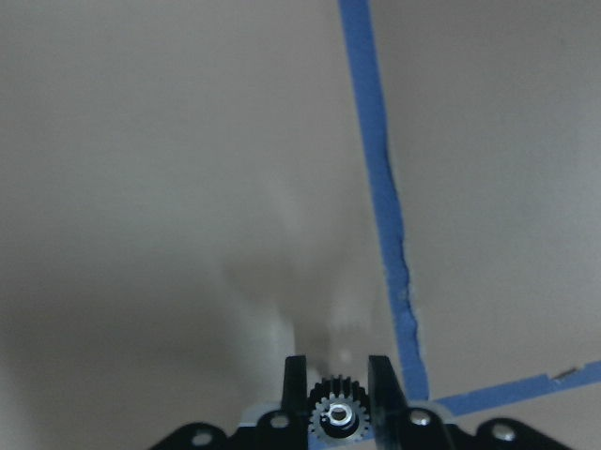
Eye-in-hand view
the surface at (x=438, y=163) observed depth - 16 centimetres
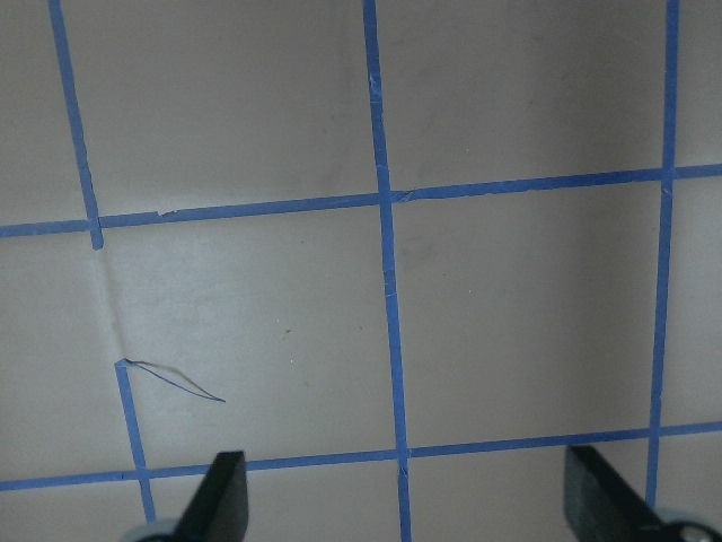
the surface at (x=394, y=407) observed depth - 49 centimetres
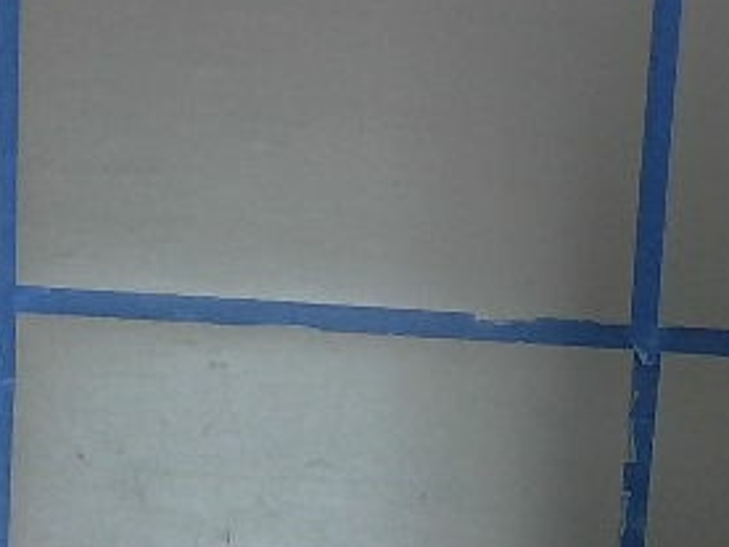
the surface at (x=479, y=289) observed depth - 45 centimetres
